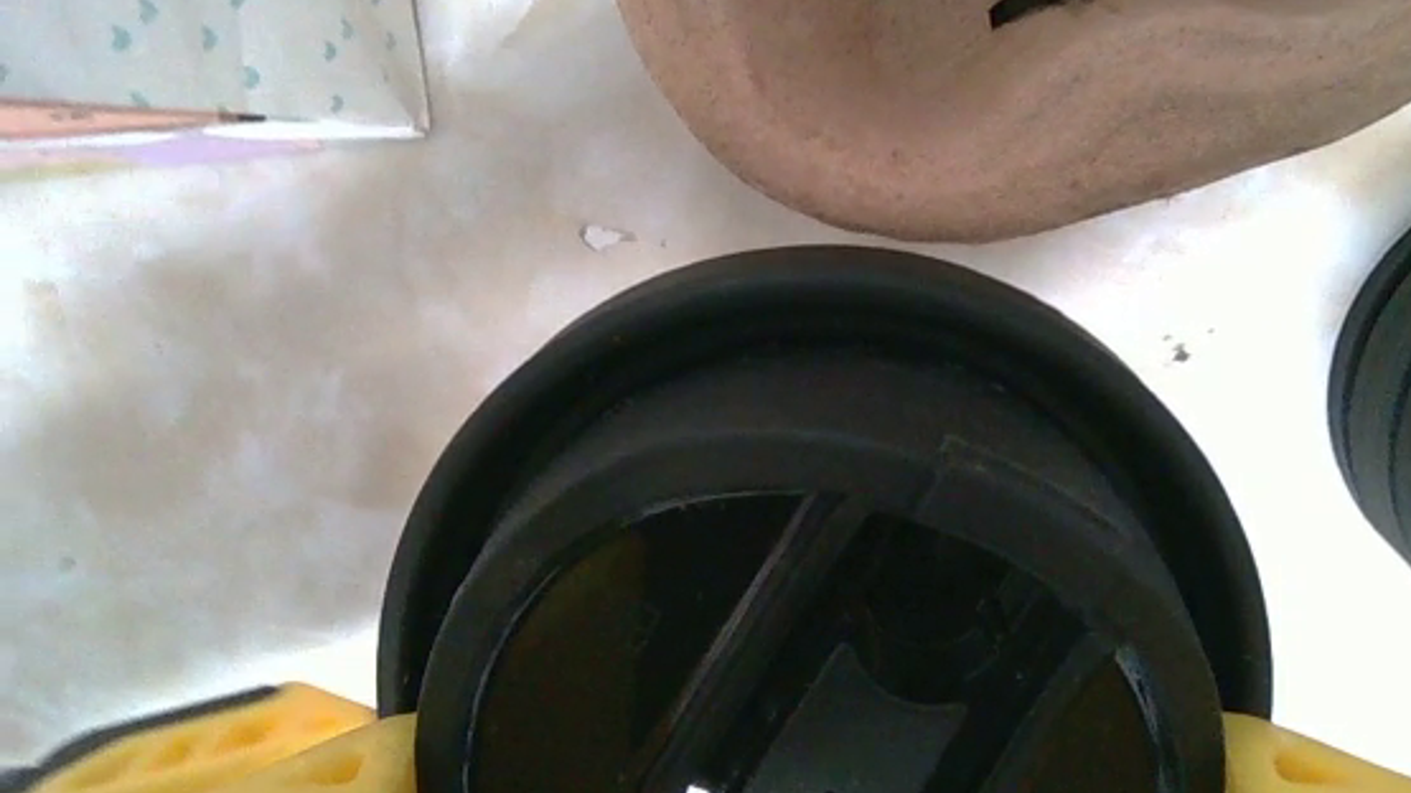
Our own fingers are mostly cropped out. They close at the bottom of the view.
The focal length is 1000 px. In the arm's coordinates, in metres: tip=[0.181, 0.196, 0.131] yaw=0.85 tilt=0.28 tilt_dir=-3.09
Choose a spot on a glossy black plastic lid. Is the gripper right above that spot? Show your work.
Glossy black plastic lid: at (814, 723)
Going straight down, the gripper lands at: (820, 779)
Gap right in the picture ≈ 0.001 m
Gap up in the picture ≈ 0.010 m
Picture right, in the arm's axes = (cos(yaw), sin(yaw)) = (cos(0.85), sin(0.85)) = (0.660, 0.751)
Picture up, in the arm's axes = (-sin(yaw), cos(yaw)) = (-0.751, 0.660)
Move = gap right × picture right + gap up × picture up = 0.001 × (0.660, 0.751) + 0.010 × (-0.751, 0.660) = (-0.007, 0.007) m
New position = tip + move = (0.181, 0.196) + (-0.007, 0.007) = (0.174, 0.203) m
Distance to move = √((-0.007)² + 0.007²) = 0.010 m
Lined up (within 0.02 m)? 0.010 < 0.02, so yes
